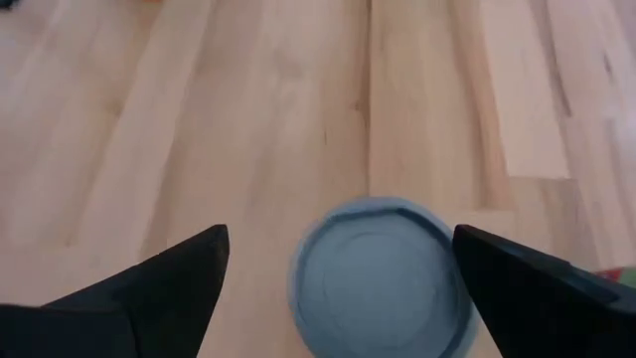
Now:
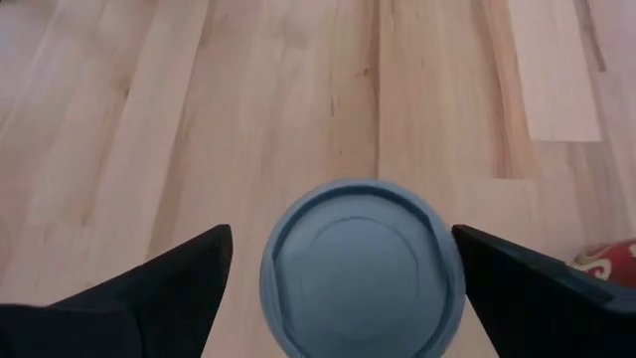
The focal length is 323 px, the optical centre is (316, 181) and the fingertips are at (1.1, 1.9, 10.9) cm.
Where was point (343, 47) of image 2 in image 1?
[335, 81]
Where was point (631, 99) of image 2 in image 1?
[593, 143]
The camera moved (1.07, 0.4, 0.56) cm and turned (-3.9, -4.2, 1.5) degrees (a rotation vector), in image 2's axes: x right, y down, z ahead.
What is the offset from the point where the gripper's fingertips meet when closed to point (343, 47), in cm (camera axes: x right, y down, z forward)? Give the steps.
Same point in image 1: (335, 81)
Lens distortion: small
Corrected for the turn = (335, 81) rotated by (3.9, 4.2, -1.5) degrees = (357, 55)
Disparity in x = 357 - 343 = 14 px
Pixels from centre = 357 - 316 = 41 px
Depth = (focal length * move right - pixels from centre * move ahead) / disparity = (323 * 1.07 - 41 * 0.56) / 14 = (345.61 - 22.96) / 14 = 322.65 / 14 = 23.0 cm
Right of the camera = (x - centre x) * depth / focal length = (343 - 316) * 23.0 / 323 = 1.9 cm
Down from the camera = (y - centre y) * depth / focal length = (47 - 181) * 23.0 / 323 = -9.5 cm
Offset = (right, down, depth) - fingertips = (1.9, -9.5, 23.0) - (1.1, 1.9, 10.9) = (0.8, -11.4, 12.1) cm
If I closed now, would that point be between the fingertips? no
